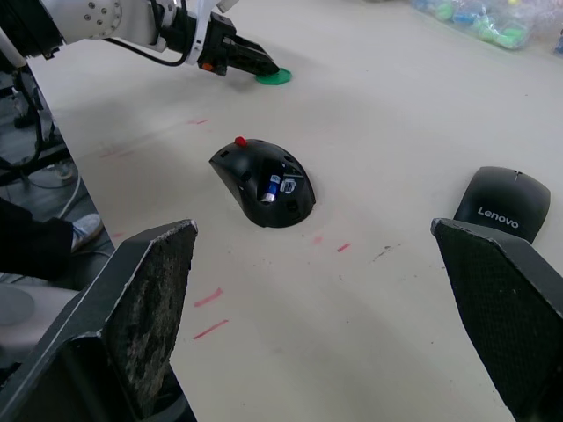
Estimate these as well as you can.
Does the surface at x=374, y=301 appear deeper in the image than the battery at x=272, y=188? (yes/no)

no

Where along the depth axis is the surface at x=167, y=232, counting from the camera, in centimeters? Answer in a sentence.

The range from the camera to the surface at x=167, y=232 is 8.2 cm.

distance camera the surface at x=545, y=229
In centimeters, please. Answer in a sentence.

From the viewpoint of this photo, the surface at x=545, y=229 is 25.1 cm away.

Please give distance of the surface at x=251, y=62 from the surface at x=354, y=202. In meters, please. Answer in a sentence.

The direct distance between the surface at x=251, y=62 and the surface at x=354, y=202 works out to 0.245 m.

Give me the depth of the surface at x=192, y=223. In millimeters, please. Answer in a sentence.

The surface at x=192, y=223 has a depth from the camera of 101 mm.

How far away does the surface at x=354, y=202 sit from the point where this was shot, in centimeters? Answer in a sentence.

The camera sees the surface at x=354, y=202 at a depth of 28.2 cm.

